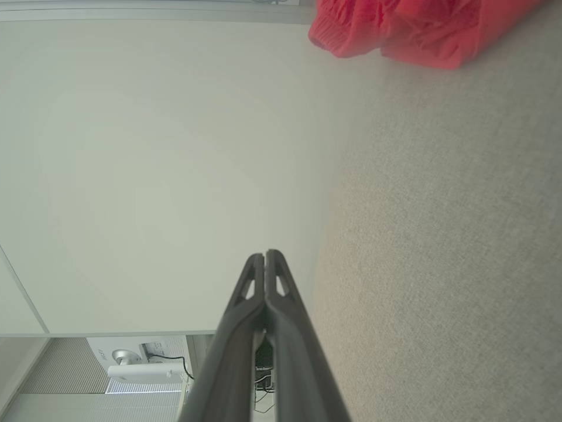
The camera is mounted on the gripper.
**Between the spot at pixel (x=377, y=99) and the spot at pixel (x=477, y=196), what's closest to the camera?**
The spot at pixel (x=477, y=196)

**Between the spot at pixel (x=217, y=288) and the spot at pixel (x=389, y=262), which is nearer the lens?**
The spot at pixel (x=389, y=262)

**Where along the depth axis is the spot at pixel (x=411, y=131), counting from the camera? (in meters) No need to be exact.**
0.22 metres

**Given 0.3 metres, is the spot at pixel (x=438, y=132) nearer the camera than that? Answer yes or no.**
Yes

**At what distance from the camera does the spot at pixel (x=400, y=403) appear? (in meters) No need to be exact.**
0.25 metres

